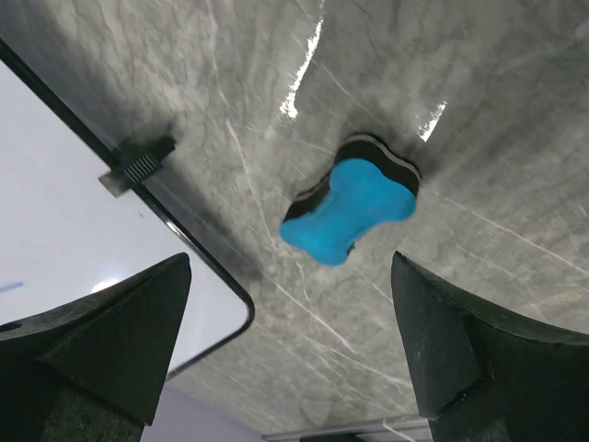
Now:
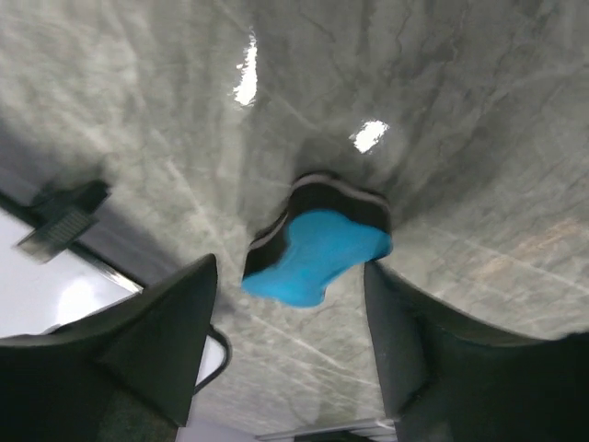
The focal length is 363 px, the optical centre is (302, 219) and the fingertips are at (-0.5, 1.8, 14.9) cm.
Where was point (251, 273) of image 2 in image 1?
[291, 218]
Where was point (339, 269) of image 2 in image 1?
[366, 225]
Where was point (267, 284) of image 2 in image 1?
[302, 231]
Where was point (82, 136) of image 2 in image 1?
[161, 95]
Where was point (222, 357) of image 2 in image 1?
[245, 317]
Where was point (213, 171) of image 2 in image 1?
[262, 132]
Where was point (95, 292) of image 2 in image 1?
[150, 233]
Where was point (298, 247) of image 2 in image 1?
[336, 193]
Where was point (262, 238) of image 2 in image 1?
[304, 195]
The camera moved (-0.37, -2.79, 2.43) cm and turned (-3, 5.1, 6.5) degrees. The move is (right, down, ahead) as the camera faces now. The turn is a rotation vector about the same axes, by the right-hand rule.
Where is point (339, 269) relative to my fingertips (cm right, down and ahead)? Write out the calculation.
In image 1: (366, 225)
Lens distortion: small
Corrected for the turn = (366, 225) rotated by (3, -5.1, -6.5) degrees = (332, 201)
Disparity in y = 201 - 269 = -68 px
Pixels from centre = 201 - 219 = -18 px
Depth = (focal length × move down - pixels from centre × move ahead) / disparity = (363 × (-2.79) - (-18) × 2.43) / (-68) = (-1012.77 - (-43.74)) / (-68) = -969.03 / (-68) = 14.3 cm
Right of the camera = (x - centre x) × depth / focal length = (339 - 302) × 14.3 / 363 = 1.5 cm
Down from the camera = (y - centre y) × depth / focal length = (269 - 219) × 14.3 / 363 = 2.0 cm
Offset = (right, down, depth) - fingertips = (1.5, 2.0, 14.3) - (-0.5, 1.8, 14.9) = (2.0, 0.2, -0.6) cm
Is that point where the fingertips would close? yes
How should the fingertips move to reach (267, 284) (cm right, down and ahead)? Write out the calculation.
In image 1: (302, 231)
Lens distortion: small
Corrected for the turn = (302, 231) rotated by (3, -5.1, -6.5) degrees = (270, 214)
Disparity in y = 214 - 284 = -70 px
Pixels from centre = 214 - 219 = -5 px
Depth = (focal length × move down - pixels from centre × move ahead) / disparity = (363 × (-2.79) - (-5) × 2.43) / (-70) = (-1012.77 - (-12.15)) / (-70) = -1000.62 / (-70) = 14.3 cm
Right of the camera = (x - centre x) × depth / focal length = (267 - 302) × 14.3 / 363 = -1.4 cm
Down from the camera = (y - centre y) × depth / focal length = (284 - 219) × 14.3 / 363 = 2.6 cm
Offset = (right, down, depth) - fingertips = (-1.4, 2.6, 14.3) - (-0.5, 1.8, 14.9) = (-0.9, 0.8, -0.6) cm
Is that point where the fingertips would close? yes
